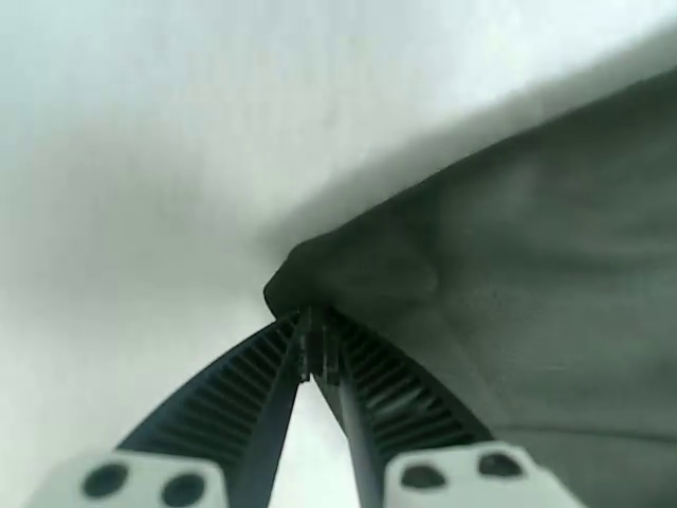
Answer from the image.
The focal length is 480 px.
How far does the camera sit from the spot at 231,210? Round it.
The camera is 12 centimeters from the spot at 231,210.

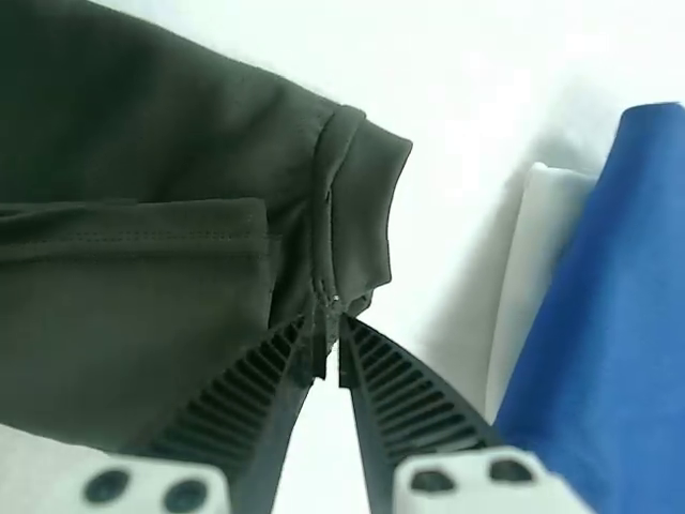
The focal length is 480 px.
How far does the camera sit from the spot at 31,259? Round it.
The camera is 14 centimeters from the spot at 31,259.

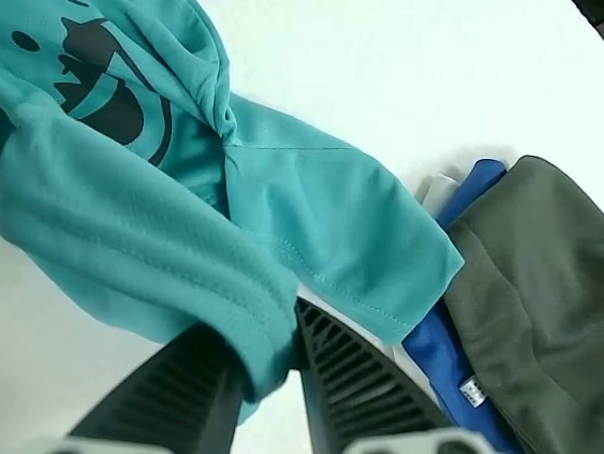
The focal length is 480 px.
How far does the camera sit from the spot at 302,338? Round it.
The camera is 12 centimeters from the spot at 302,338.

